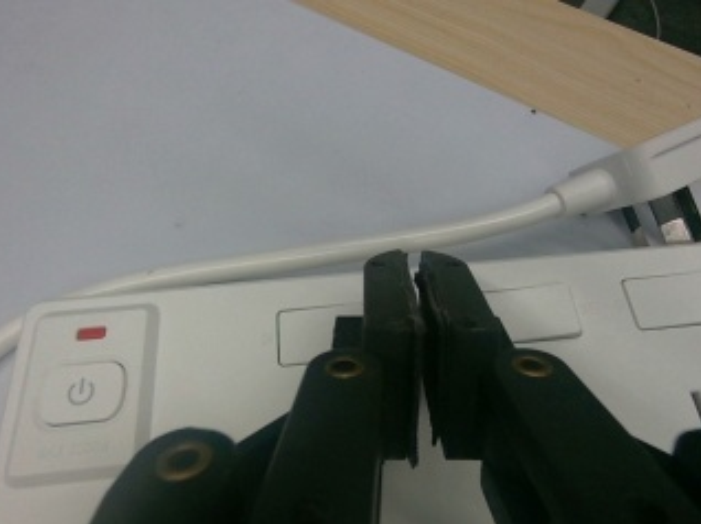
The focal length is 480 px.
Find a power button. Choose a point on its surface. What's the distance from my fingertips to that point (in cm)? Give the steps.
Where the fingertips would meet: pixel (407, 291), depth: about 11.2 cm
Power button: pixel (82, 388), depth: about 10.6 cm
Forward = object depth - fingertip depth = 10.6 - 11.2 = -0.6 cm
Right of the fingertips: about -7.3 cm
Down from the fingertips: about 2.1 cm
Total distance = sqrt(forward^2 + right^2 + down^2) = sqrt((-0.6)^2 + (-7.3)^2 + 2.1^2) = 7.6 cm
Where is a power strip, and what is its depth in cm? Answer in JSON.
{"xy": [691, 329], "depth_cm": 11.8}
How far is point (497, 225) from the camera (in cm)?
13.6
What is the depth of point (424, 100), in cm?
18.4
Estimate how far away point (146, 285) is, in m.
0.135
